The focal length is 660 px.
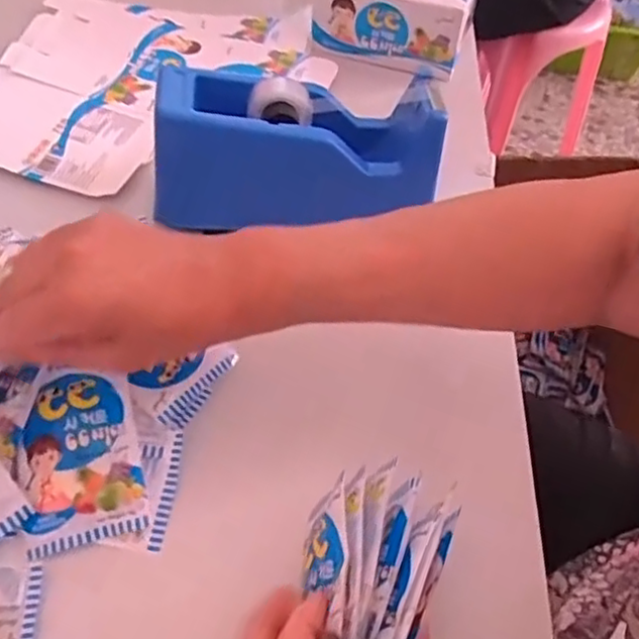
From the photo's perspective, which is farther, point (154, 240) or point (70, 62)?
point (70, 62)

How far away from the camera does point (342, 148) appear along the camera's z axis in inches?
17.61

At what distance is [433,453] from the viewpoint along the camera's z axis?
1.303 feet

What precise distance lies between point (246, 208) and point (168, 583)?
0.249 metres

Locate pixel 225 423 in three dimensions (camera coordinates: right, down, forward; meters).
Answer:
(-0.056, 0.062, 0.402)

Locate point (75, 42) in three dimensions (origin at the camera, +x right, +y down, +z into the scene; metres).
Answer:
(-0.225, -0.254, 0.603)

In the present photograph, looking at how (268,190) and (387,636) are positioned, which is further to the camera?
(268,190)

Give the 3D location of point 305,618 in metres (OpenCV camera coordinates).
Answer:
(-0.006, 0.122, 0.276)

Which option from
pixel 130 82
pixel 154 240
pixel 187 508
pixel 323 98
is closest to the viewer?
pixel 154 240

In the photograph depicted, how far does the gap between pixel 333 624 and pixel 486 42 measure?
1.119 m

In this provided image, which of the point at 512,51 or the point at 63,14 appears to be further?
the point at 512,51

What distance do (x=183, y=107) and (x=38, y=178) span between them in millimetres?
156

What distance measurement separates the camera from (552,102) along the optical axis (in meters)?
1.793

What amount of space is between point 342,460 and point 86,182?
0.938 feet

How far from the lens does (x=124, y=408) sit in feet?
1.213

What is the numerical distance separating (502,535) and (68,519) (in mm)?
237

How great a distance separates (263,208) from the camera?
1.558ft

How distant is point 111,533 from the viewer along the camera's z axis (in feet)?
1.135

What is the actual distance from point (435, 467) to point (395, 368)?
0.211ft

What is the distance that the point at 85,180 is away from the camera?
1.648 ft

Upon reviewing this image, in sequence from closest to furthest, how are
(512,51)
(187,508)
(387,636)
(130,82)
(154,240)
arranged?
(387,636) → (154,240) → (187,508) → (130,82) → (512,51)

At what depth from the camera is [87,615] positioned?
0.343 m

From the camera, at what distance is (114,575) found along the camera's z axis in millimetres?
356
